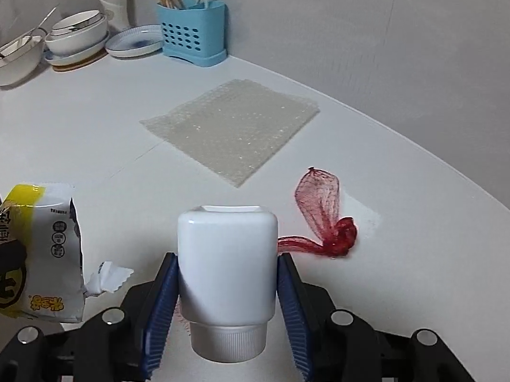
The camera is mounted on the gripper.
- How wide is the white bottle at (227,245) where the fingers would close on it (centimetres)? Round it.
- I'd say 4 centimetres.
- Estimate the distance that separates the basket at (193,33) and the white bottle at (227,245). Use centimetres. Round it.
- Straight line: 55 centimetres.
